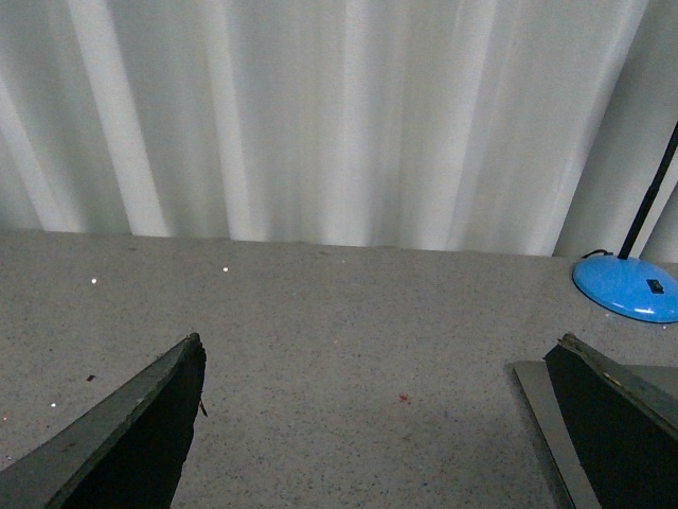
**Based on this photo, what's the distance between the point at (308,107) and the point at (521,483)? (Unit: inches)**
Approximately 19 inches.

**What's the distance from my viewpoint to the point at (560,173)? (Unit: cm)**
58 centimetres.

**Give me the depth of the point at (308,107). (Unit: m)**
Somewhere near 0.56 metres.

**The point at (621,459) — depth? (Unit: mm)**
Estimated at 77 millimetres.

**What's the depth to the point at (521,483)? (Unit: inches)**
The camera is 13 inches from the point at (521,483).

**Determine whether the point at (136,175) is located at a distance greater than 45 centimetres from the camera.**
Yep.

